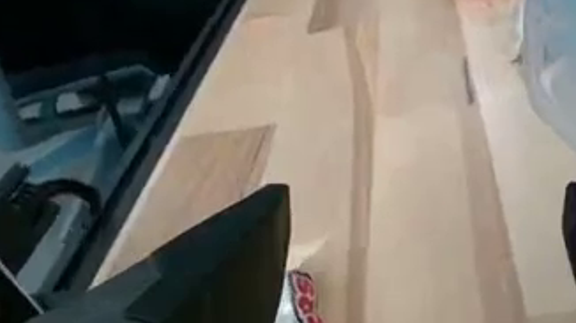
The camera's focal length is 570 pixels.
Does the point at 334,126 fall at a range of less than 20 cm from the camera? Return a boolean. false
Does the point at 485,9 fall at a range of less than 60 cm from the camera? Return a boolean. true
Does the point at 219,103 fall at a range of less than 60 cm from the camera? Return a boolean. true
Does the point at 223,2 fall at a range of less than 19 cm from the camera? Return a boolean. false
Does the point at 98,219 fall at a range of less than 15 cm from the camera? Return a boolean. false
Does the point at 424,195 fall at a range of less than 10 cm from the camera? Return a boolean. false
